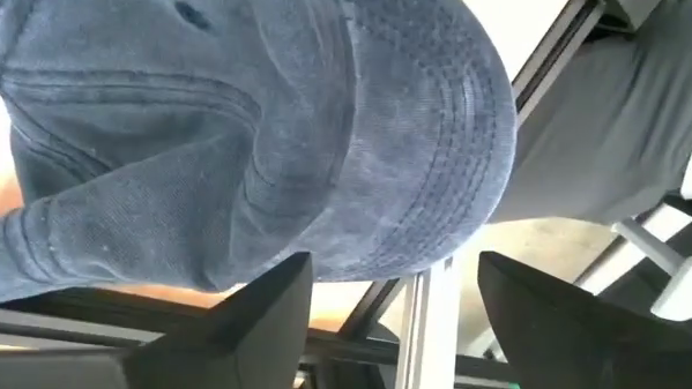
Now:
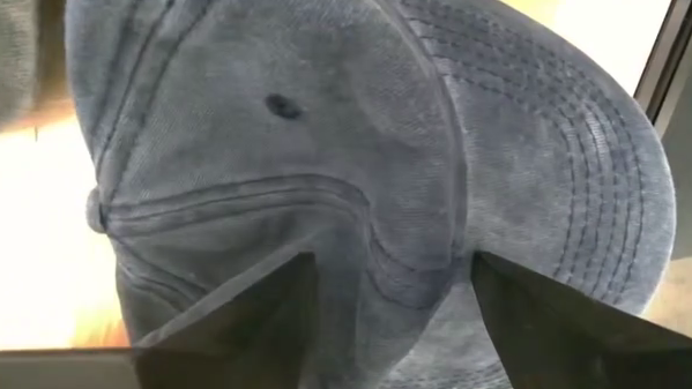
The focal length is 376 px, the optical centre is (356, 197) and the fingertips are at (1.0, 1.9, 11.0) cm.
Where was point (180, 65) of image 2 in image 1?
out of view
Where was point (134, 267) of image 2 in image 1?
[31, 131]
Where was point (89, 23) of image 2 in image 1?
out of view
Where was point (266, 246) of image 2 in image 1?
[172, 139]
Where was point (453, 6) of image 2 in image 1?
out of view
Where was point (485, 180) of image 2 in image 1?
[369, 122]
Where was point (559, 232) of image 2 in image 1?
[420, 174]
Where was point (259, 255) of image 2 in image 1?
[163, 146]
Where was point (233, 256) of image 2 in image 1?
[138, 142]
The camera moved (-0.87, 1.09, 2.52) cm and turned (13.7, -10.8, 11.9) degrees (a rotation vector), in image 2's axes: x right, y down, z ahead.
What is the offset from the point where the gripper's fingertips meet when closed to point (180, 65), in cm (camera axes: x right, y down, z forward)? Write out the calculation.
Same point in image 1: out of view, so can't triangulate
Depth by eye ≈ 9.5 cm
Right of the camera = (x - centre x) · depth / focal length = (180 - 356) · 9.5 / 376 = -4.4 cm
Down from the camera = (y - centre y) · depth / focal length = (65 - 197) · 9.5 / 376 = -3.3 cm
Offset = (right, down, depth) - fingertips = (-4.4, -3.3, 9.5) - (1.0, 1.9, 11.0) = (-5.4, -5.2, -1.5) cm
Would closing now pinch that exact spot? no
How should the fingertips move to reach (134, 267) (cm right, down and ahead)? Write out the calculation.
Same point in image 1: (31, 131)
Lens distortion: too large to triangulate
Depth by eye ≈ 11.7 cm
Right of the camera = (x - centre x) · depth / focal length = (134 - 356) · 11.7 / 376 = -6.9 cm
Down from the camera = (y - centre y) · depth / focal length = (267 - 197) · 11.7 / 376 = 2.2 cm
Offset = (right, down, depth) - fingertips = (-6.9, 2.2, 11.7) - (1.0, 1.9, 11.0) = (-7.9, 0.3, 0.7) cm
Would closing now pinch that exact spot? no
